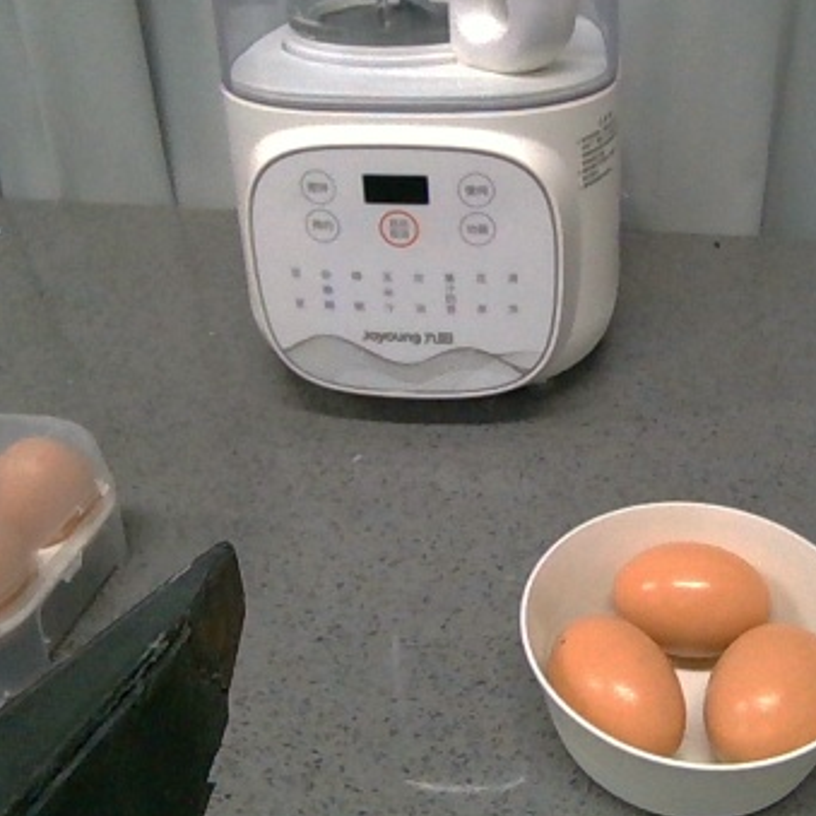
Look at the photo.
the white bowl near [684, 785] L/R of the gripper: right
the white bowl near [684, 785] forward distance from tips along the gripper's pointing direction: 0.110m
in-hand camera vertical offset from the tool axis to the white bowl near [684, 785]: down by 0.189m
